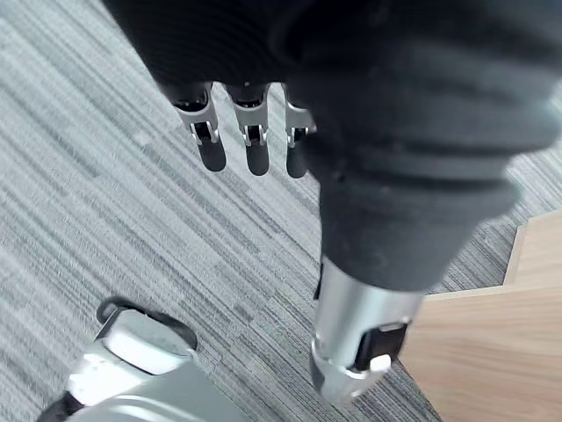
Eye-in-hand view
If you stretched a string from the surface at column 110, row 219 straight to the surface at column 40, row 182, how long would it be? (in centimeters) Just the number.
14.7

Give me the direct distance from the surface at column 44, row 47 to the surface at column 515, row 365. (in centimeters) Just the number.
113.8

Is it the surface at column 515, row 365 or the surface at column 430, row 193 that's farther from the camera?
surface at column 515, row 365

Please estimate how far the surface at column 239, row 291 lies from the surface at column 430, row 193. (in centimeters) Just the number.
59.1

What distance separates the surface at column 239, row 291 from the camera? (in centimeters) Just the number.
59.6

Is the surface at column 200, row 309 less than 40 centimetres away from where the picture was taken? Return a boolean.
False

Can you tell how far the surface at column 44, row 47 is from the camera? (in centimeters) Just the number.
63.0

